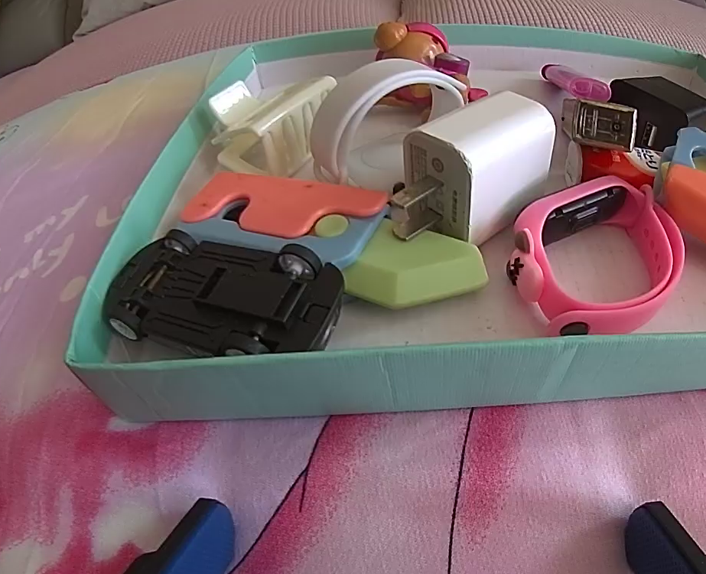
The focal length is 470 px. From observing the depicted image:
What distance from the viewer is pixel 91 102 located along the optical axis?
34.8 cm

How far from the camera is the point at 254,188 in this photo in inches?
6.22

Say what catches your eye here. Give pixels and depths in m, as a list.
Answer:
- white hair clip (272, 134): 0.175 m
- white charger (479, 164): 0.121 m
- pink watch (601, 256): 0.142 m
- shallow teal tray (494, 375): 0.101 m
- upside-down black toy car (226, 295): 0.118 m

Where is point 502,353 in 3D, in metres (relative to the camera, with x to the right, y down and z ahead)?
(0.032, 0.014, 0.095)

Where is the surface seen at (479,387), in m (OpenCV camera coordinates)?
(0.030, 0.023, 0.105)

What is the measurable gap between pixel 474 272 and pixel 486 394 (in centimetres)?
3.7

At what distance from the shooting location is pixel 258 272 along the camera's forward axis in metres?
0.12

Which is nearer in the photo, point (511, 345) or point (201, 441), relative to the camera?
point (511, 345)

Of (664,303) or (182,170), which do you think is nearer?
(664,303)

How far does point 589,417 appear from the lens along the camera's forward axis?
0.11 m

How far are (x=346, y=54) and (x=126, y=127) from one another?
0.500ft

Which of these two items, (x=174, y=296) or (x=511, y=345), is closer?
(x=511, y=345)

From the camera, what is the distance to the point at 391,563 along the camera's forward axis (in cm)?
9.1

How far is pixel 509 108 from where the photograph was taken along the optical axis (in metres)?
0.13

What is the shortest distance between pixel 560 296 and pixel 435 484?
0.195 feet

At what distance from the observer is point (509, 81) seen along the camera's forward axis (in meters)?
0.24

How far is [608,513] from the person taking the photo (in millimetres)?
89

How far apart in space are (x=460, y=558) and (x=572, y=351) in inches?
2.07
